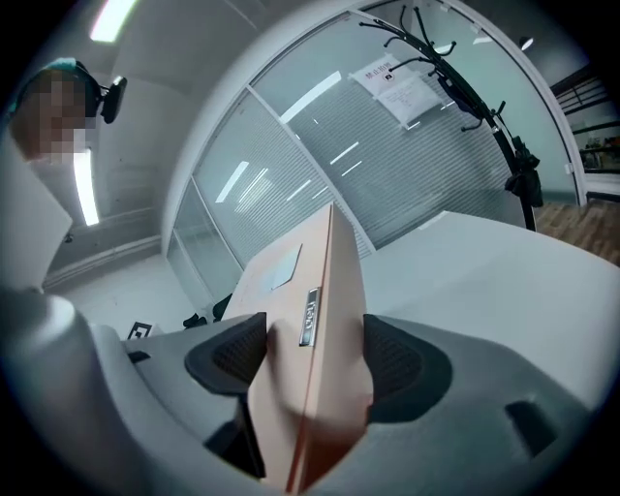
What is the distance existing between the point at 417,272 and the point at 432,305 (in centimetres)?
16.2

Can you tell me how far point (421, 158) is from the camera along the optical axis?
23.74 inches

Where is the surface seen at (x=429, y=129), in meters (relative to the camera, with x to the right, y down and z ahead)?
(0.630, -0.612, 0.530)

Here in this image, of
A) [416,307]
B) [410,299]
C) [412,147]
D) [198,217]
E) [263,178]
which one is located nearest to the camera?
[416,307]

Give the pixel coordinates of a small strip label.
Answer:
(309, 317)

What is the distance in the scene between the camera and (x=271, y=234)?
3.543ft

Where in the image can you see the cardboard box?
[311,272]

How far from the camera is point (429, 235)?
527 mm

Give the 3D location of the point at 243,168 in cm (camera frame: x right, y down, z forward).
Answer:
(-53.8, -59.7, 101.8)

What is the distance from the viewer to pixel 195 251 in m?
1.628

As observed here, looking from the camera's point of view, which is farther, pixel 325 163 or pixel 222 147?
pixel 222 147

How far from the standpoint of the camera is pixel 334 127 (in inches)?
28.50

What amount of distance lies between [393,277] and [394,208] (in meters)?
0.450

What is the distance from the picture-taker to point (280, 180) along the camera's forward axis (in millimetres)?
938

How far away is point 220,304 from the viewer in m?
1.372

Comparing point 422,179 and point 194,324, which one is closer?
point 422,179

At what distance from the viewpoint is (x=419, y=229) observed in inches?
25.36

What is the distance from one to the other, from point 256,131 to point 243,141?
0.142 meters

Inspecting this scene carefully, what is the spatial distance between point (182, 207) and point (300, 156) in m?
1.743
